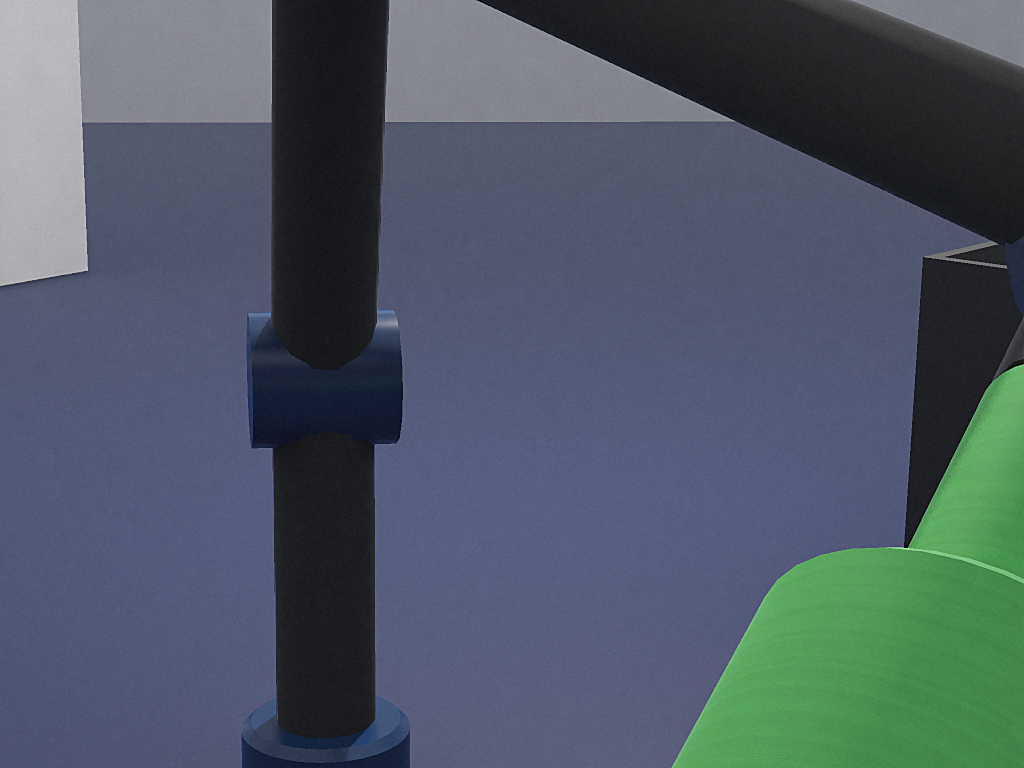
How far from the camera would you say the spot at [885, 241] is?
2.27 meters
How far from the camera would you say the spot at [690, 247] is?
2.21 meters
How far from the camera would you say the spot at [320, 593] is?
0.76 meters
